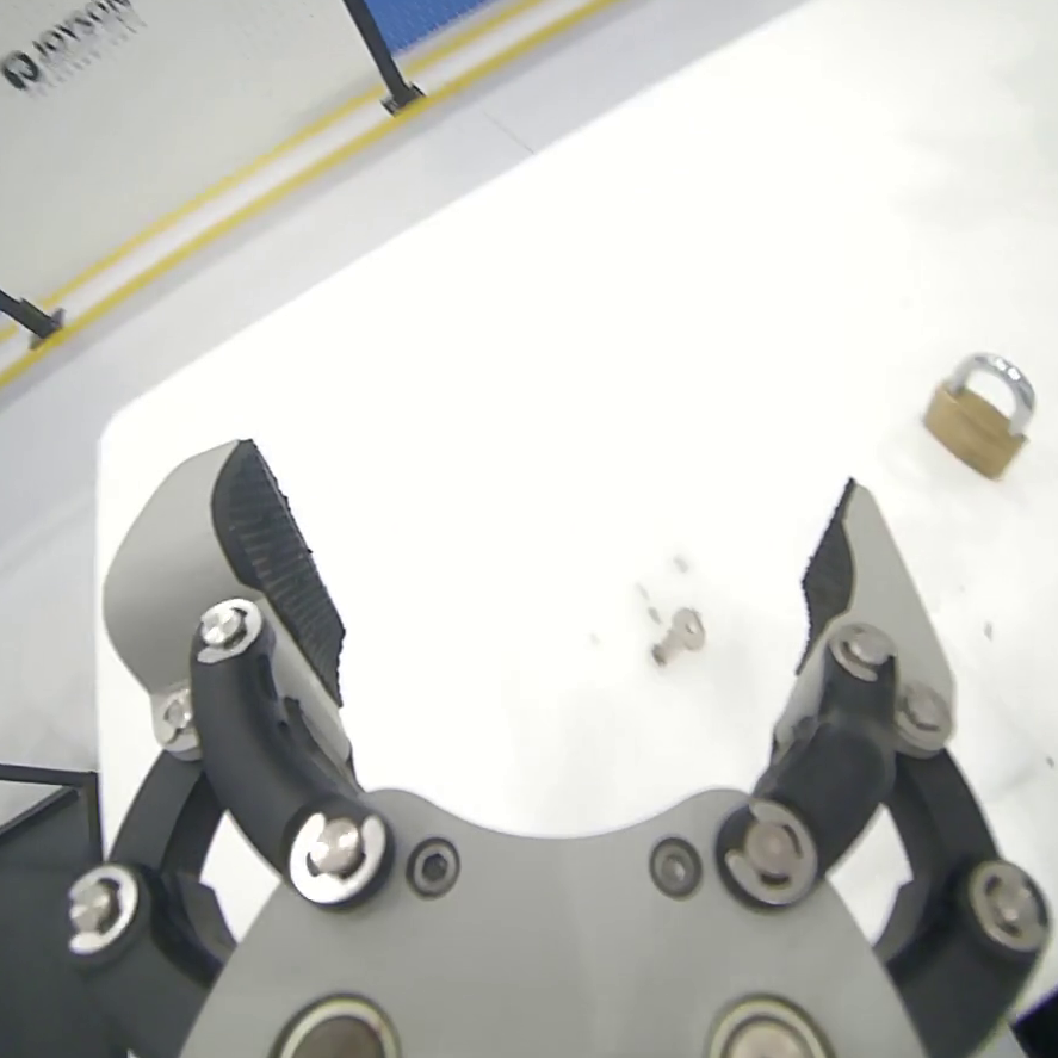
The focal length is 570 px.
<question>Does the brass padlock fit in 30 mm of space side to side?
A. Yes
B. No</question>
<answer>B</answer>
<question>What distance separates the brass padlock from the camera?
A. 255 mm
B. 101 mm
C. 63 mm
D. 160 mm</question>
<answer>A</answer>
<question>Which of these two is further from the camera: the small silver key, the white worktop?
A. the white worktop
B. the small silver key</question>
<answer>A</answer>
